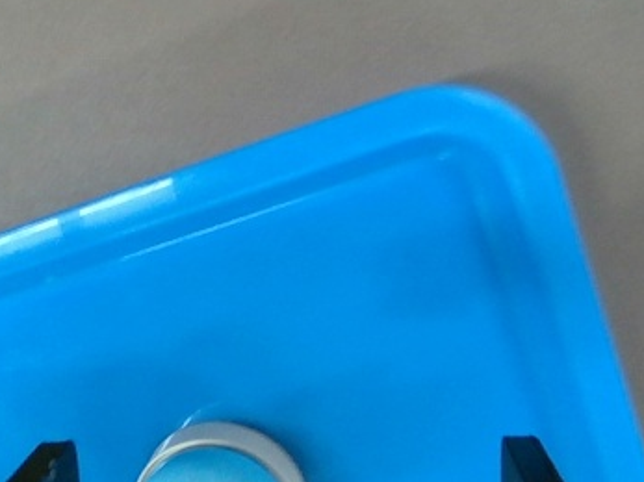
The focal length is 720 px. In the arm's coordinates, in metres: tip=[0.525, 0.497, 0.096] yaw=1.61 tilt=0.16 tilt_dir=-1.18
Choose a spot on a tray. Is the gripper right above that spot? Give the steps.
Tray: at (359, 288)
Where the gripper would land: (341, 314)
Gap right in the picture: about 0.006 m
Gap up in the picture: about 0.010 m
Picture right, in the arm's axes = (cos(yaw), sin(yaw)) = (cos(1.61), sin(1.61)) = (-0.039, 0.999)
Picture up, in the arm's axes = (-sin(yaw), cos(yaw)) = (-0.999, -0.039)
Move = gap right * picture right + gap up * picture up = 0.006 * (-0.039, 0.999) + 0.010 * (-0.999, -0.039) = (-0.010, 0.006) m
Goal = tip + move = (0.525, 0.497) + (-0.010, 0.006) = (0.515, 0.503) m
Distance to move = sqrt((-0.010)^2 + 0.006^2) = 0.012 m
Lined up (within 0.02 m)? 0.012 < 0.02, so yes
